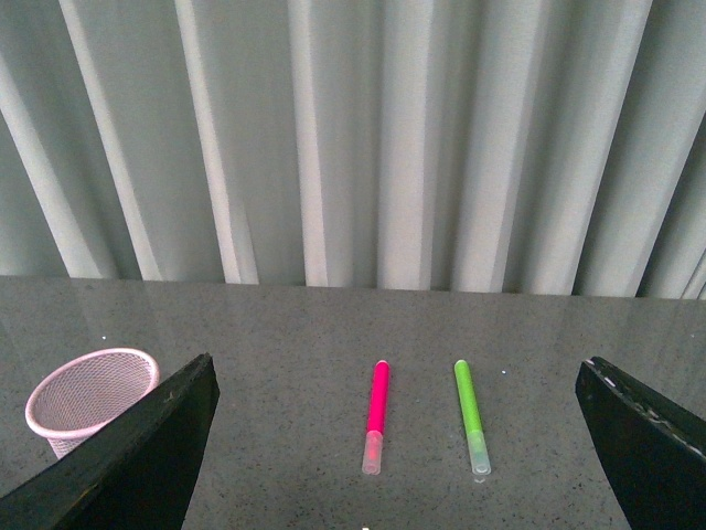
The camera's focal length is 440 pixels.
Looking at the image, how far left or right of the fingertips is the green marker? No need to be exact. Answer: Right 11 cm
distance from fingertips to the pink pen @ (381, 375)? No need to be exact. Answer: 38 cm
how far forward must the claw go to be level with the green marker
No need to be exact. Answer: 24 cm
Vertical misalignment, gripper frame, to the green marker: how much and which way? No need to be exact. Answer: Down 26 cm
